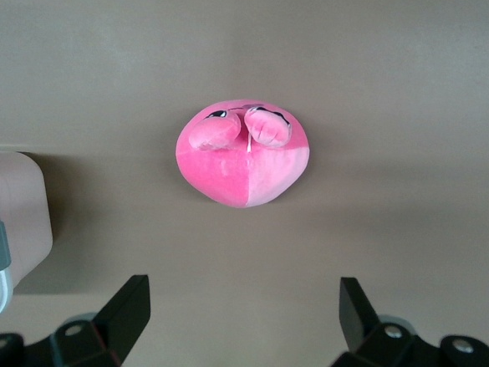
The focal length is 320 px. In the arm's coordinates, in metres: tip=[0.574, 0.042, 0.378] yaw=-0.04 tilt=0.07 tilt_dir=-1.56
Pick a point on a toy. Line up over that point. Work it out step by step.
Toy: at (242, 150)
Spot straight below the gripper: (258, 178)
Offset right in the image: about -0.018 m
Offset up in the image: about 0.038 m
Image right, in the arm's axes = (cos(yaw), sin(yaw)) = (cos(-0.04), sin(-0.04)) = (0.999, -0.040)
Image up, in the arm's axes = (-sin(yaw), cos(yaw)) = (0.040, 0.999)
Move = offset right * image right + offset up * image up = -0.018 * (0.999, -0.040) + 0.038 * (0.040, 0.999) = (-0.016, 0.039) m
New position = tip + move = (0.574, 0.042) + (-0.016, 0.039) = (0.558, 0.081) m
Distance to move = sqrt((-0.016)^2 + 0.039^2) = 0.042 m
Lined up already (within 0.02 m)? 0.042 >= 0.02, so no
